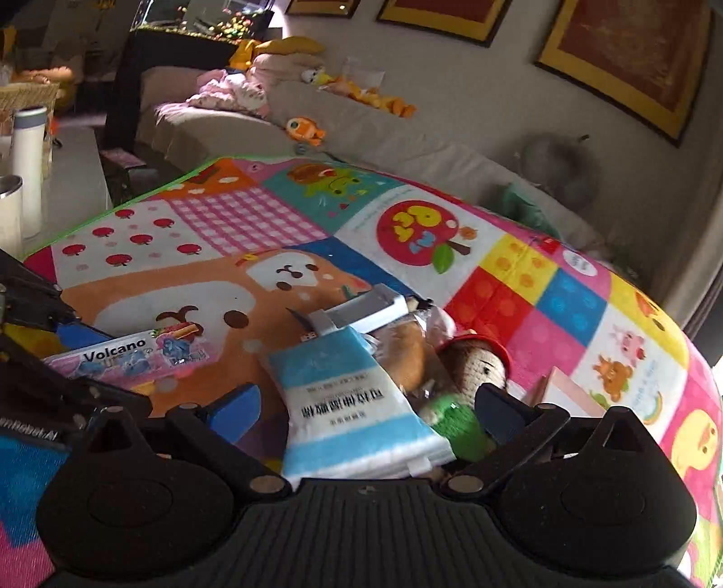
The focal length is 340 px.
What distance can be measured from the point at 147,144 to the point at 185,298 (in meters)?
1.650

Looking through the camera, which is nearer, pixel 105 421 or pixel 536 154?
pixel 105 421

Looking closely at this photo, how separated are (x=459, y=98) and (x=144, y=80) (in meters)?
1.723

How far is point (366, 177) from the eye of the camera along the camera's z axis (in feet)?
1.889

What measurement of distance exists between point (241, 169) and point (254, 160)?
44mm

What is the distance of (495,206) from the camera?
1.013m

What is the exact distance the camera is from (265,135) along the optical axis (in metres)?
1.261

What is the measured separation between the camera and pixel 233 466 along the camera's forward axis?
0.060 meters

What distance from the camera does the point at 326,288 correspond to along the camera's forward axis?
36.7 cm

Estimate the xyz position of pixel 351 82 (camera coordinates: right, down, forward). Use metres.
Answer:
(-0.076, -1.146, 1.462)

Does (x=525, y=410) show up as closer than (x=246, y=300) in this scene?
Yes

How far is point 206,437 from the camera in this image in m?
0.070

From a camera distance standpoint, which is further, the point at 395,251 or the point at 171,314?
the point at 395,251

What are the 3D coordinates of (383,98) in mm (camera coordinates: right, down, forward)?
(79, -969, 1366)

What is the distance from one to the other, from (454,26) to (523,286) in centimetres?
147.6

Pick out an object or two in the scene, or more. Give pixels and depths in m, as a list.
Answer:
- knitted doll [470,362]: 0.245 m
- white charger [366,312]: 0.275 m
- blue-and-white packet [357,407]: 0.182 m

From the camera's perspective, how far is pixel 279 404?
22.3 cm

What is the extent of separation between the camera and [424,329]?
0.274 meters
